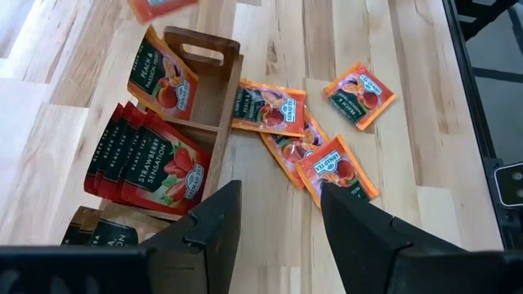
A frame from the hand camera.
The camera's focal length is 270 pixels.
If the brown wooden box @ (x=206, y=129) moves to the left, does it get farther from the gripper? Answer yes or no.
Yes
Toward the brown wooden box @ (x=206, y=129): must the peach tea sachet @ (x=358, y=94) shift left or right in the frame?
Left
